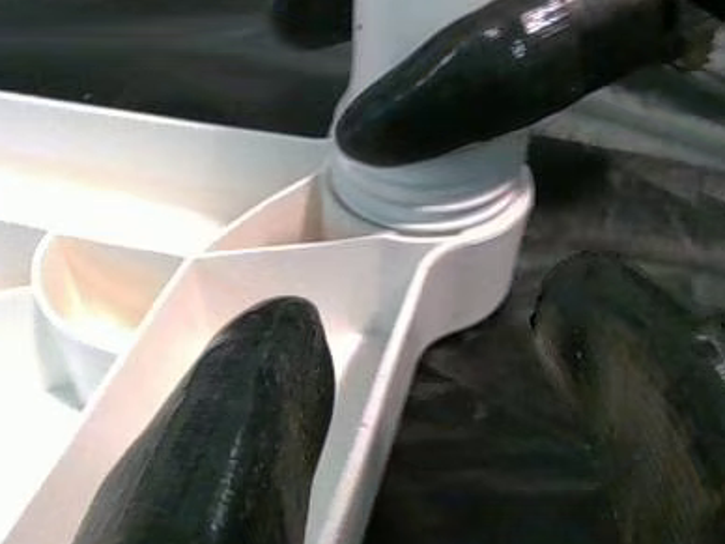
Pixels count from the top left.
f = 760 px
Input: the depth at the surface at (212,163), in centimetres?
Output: 21 cm
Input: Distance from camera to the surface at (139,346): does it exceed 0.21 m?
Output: no
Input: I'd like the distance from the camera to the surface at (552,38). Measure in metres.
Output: 0.15 m
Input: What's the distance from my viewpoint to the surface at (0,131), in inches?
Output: 9 in
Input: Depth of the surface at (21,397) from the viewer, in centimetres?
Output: 17 cm
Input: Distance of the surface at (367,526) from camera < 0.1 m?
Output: no
